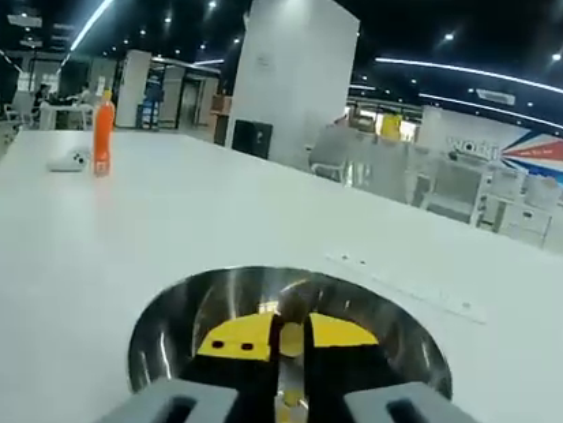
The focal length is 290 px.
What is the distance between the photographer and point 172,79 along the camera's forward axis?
5.600 m

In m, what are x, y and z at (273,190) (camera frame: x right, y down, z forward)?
(-0.025, -0.064, 0.879)

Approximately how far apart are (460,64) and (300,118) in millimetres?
3251

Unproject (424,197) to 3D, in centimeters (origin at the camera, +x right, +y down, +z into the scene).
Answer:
(114.7, -9.2, 211.1)

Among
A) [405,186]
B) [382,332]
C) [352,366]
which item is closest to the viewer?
[352,366]

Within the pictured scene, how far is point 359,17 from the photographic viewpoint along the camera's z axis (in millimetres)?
3259

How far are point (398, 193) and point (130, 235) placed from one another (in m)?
2.026

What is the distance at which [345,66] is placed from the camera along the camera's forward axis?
3281mm

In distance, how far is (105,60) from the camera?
571.1 cm

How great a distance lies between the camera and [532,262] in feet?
1.792

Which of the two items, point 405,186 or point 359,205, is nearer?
point 359,205

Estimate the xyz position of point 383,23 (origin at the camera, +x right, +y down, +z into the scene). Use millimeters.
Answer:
(1461, -2642, 3276)

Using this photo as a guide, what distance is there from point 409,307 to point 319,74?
10.355 feet

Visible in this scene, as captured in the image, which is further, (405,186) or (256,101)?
(256,101)

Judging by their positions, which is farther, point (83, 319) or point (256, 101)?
point (256, 101)

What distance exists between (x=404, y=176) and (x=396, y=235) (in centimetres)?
159.0

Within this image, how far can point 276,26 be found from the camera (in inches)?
113.68

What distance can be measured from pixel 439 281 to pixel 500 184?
6.176ft

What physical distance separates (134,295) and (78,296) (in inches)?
2.82

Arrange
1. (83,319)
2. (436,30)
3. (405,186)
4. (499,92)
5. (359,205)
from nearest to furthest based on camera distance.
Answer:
(83,319), (359,205), (405,186), (436,30), (499,92)

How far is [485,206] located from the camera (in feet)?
5.918

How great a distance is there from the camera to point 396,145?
2.097 meters

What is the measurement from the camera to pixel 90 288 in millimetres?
285
